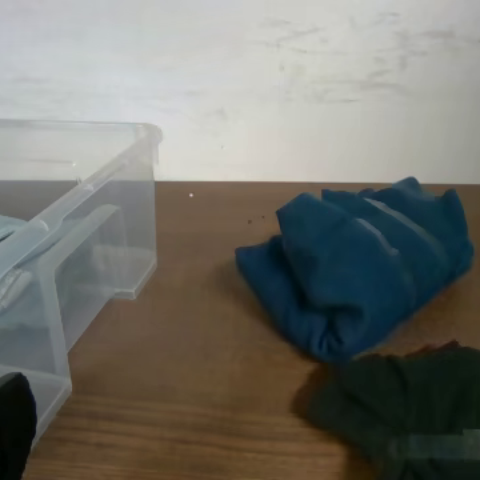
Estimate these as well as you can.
**The blue garment near (x=371, y=247) sideways from the fingers: how far?**
Around 3.6 inches right.

**my fingertips and the black garment near (x=392, y=398): how far apart?**
7.7 inches from the fingertips.

**How far forward until the jaws are level with the blue garment near (x=371, y=247)?**
Looks like 8.0 inches.

